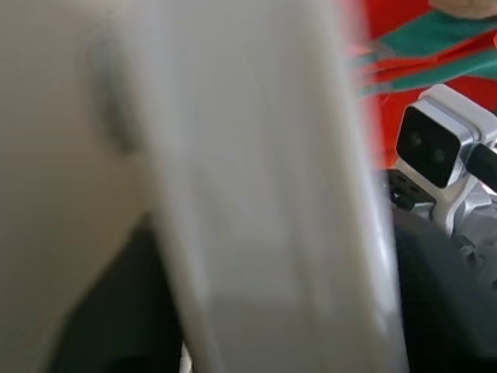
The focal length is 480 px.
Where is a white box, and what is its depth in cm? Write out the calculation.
Location: (254, 234)
Edges: (160, 241), (383, 197)
Apparent size = √((383 − 160)² + (241 − 197)²) = 227 px
Real size ≈ 3.0 cm
Depth = focal length × real size ÷ apparent size = 480 × 3.0 ÷ 227 = 6.3 cm
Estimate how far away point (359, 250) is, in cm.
6.0
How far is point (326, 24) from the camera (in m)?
0.062
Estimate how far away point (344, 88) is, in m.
0.062
